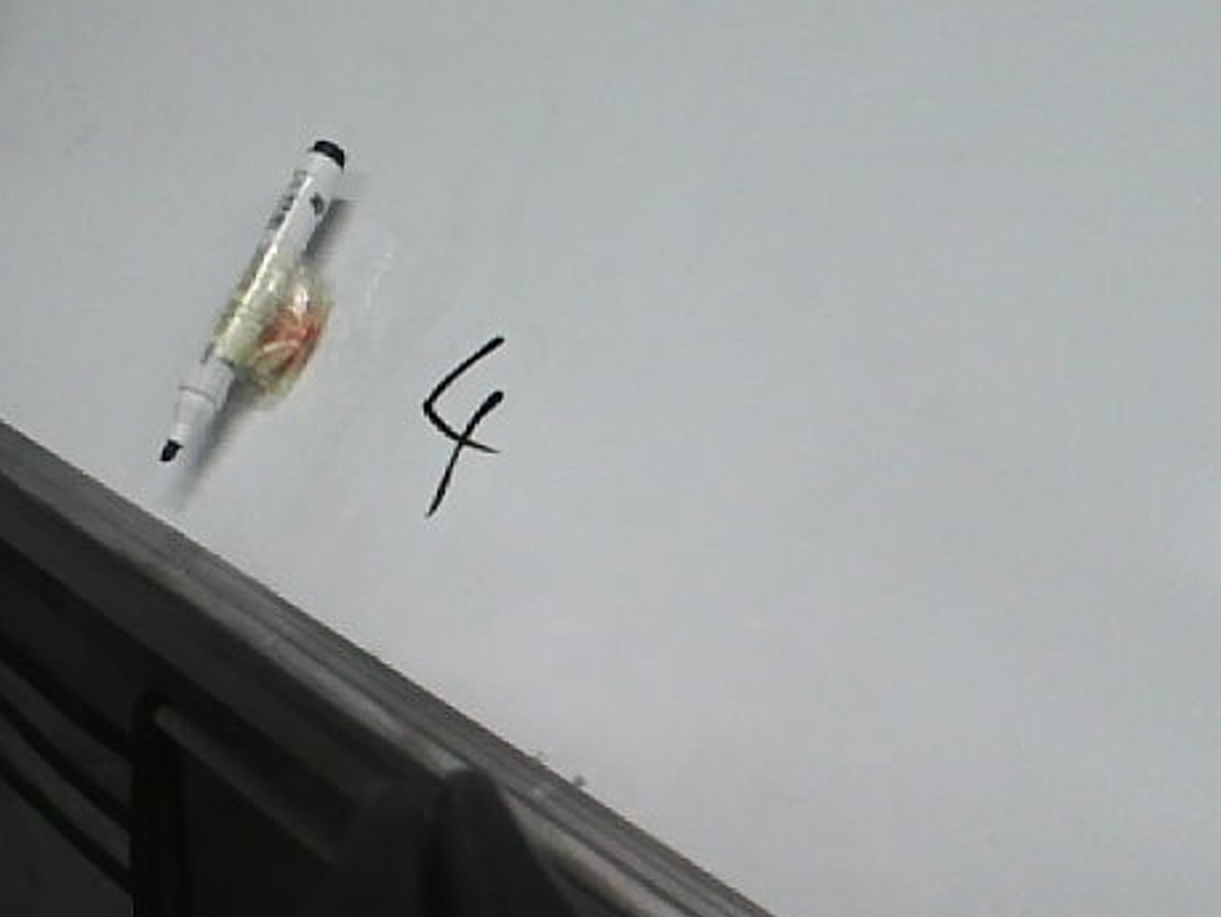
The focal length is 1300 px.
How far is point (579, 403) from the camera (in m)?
0.39
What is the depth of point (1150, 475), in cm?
30.3
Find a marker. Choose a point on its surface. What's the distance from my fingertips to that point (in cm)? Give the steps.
Where the fingertips would meet: pixel (442, 879), depth ≈ 11.7 cm
Marker: pixel (307, 198), depth ≈ 45.9 cm
Forward = object depth - fingertip depth = 45.9 - 11.7 = 34.2 cm
Right of the fingertips ≈ -4.5 cm
Down from the fingertips ≈ -14.6 cm
Straight-line distance = √(forward² + right² + down²) = √(34.2² + (-4.5)² + (-14.6)²) = 37.5 cm
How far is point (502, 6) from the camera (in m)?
0.49
